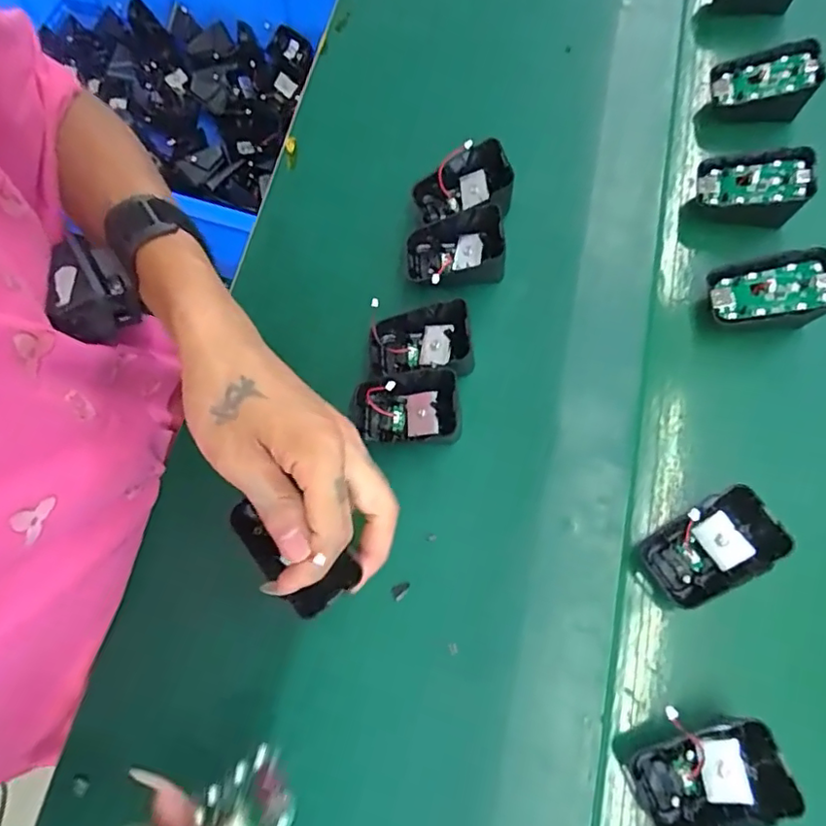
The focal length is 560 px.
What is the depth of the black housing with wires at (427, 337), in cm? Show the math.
Opposite edges: (369, 337), (471, 337)
Real span ~ 6.6 cm
Span in pixels = 471 - 369 = 102 px
Depth = focal length * real span / span in pixels = 560 * 6.6 / 102 = 36.2 cm
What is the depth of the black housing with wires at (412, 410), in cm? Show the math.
Opposite edges: (351, 406), (458, 405)
Real span ~ 6.6 cm
Span in pixels = sqrt((458 - 351)**2 + (406 - 405)**2) = 107 px
Depth = focal length * real span / span in pixels = 560 * 6.6 / 107 = 34.5 cm
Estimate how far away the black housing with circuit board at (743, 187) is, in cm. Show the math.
Opposite edges: (685, 203), (816, 190)
Real span ~ 9.1 cm
Span in pixels = sqrt((816 - 685)**2 + (203 - 190)**2) = 132 px
Depth = focal length * real span / span in pixels = 560 * 9.1 / 132 = 38.6 cm
